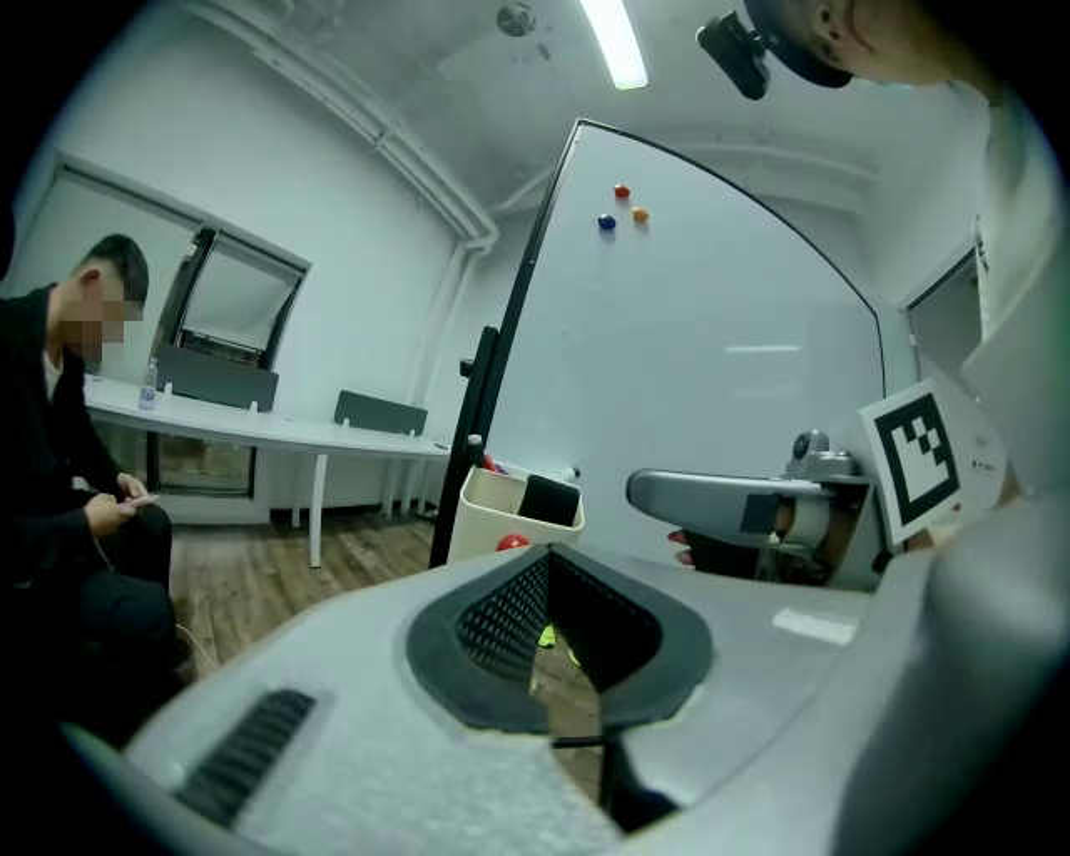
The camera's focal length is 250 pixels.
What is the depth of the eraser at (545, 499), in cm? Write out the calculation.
True size ≈ 5.2 cm
Endpoints: (525, 494), (576, 509)
Apparent size = sqrt((576 - 525)^2 + (509 - 494)^2) = 53 px
Distance = focal length * true size / apparent size = 250 * 5.2 / 53 = 24.5 cm
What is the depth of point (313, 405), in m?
1.439
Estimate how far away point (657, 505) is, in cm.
12.4
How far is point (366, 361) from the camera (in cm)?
173.9
